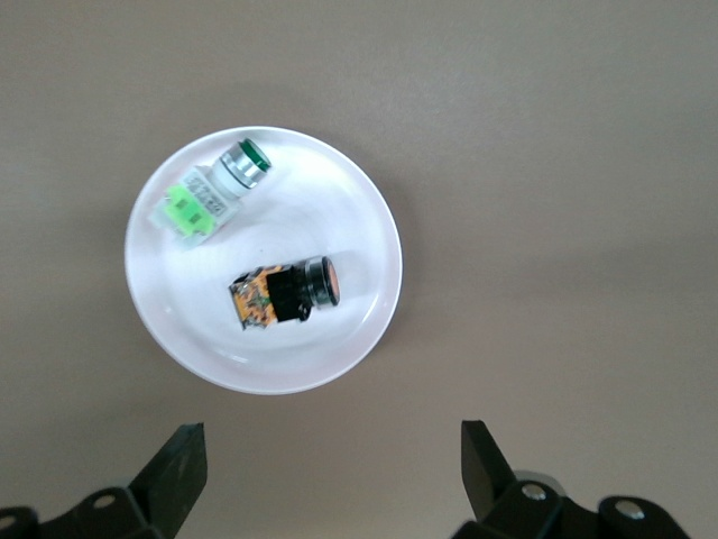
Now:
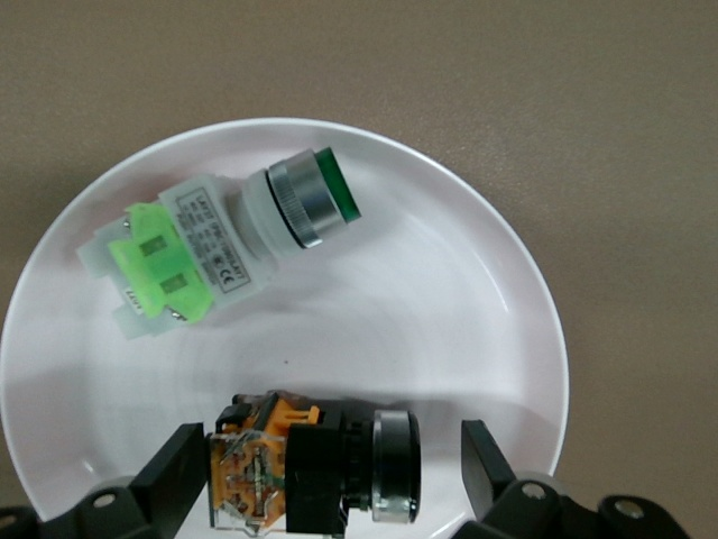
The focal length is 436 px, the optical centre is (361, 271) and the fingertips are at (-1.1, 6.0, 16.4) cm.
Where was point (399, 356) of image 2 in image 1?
[316, 233]
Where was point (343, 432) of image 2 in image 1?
[293, 272]
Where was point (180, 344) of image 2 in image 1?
[207, 253]
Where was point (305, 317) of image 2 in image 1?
[264, 225]
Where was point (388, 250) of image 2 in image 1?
[295, 181]
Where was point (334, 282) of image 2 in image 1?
[273, 203]
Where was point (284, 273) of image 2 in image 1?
[246, 204]
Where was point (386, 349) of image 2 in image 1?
[309, 231]
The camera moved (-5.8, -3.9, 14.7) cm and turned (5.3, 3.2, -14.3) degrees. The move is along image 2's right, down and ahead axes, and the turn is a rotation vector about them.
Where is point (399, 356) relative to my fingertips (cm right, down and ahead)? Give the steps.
Match in image 1: (316, 233)
Lens distortion: small
Without the rotation = (316, 233) rotated by (-5.3, -3.2, 14.3) degrees = (298, 260)
Shift in x = 298 - 399 = -101 px
Pixels from centre = 298 - 361 = -63 px
Depth = (focal length * move right - pixels from centre * move ahead) / shift = (436 * (-5.8) - (-63) * 14.7) / (-101) = (-2528.8 - (-926.1)) / (-101) = -1602.7 / (-101) = 15.9 cm
Right of the camera = (x - centre x) * depth / focal length = (399 - 361) * 15.9 / 436 = 1.4 cm
Down from the camera = (y - centre y) * depth / focal length = (356 - 271) * 15.9 / 436 = 3.1 cm
Offset = (right, down, depth) - fingertips = (1.4, 3.1, 15.9) - (-1.1, 6.0, 16.4) = (2.5, -2.9, -0.5) cm
Between the fingers? no
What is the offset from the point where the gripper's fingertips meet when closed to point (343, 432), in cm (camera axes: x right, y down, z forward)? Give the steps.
Match in image 1: (293, 272)
Lens distortion: small
Without the rotation = (293, 272) rotated by (-5.3, -3.2, 14.3) degrees = (265, 292)
Shift in y = 292 - 432 = -140 px
Pixels from centre = 292 - 271 = 21 px
Depth = (focal length * move down - pixels from centre * move ahead) / shift = (436 * (-3.9) - 21 * 14.7) / (-140) = (-1700.4 - 308.7) / (-140) = -2009.1 / (-140) = 14.4 cm
Right of the camera = (x - centre x) * depth / focal length = (343 - 361) * 14.4 / 436 = -0.6 cm
Down from the camera = (y - centre y) * depth / focal length = (432 - 271) * 14.4 / 436 = 5.3 cm
Offset = (right, down, depth) - fingertips = (-0.6, 5.3, 14.4) - (-1.1, 6.0, 16.4) = (0.5, -0.7, -2.0) cm
Between the fingers? yes
